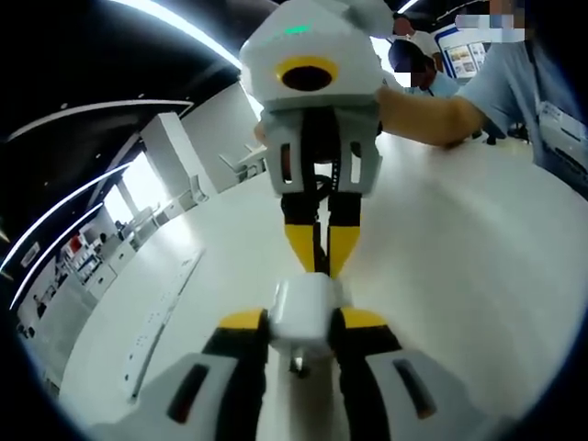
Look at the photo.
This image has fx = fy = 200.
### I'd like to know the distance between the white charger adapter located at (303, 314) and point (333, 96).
0.120 metres

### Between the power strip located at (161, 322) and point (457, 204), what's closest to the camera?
Closer: point (457, 204)

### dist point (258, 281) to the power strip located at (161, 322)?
It's about 0.151 metres.

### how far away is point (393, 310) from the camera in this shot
That's 0.105 metres.

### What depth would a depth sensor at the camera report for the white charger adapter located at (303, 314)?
Its depth is about 0.090 metres.

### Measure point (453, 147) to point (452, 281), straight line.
Around 0.301 metres.

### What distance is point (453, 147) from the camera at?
Around 0.256 metres.

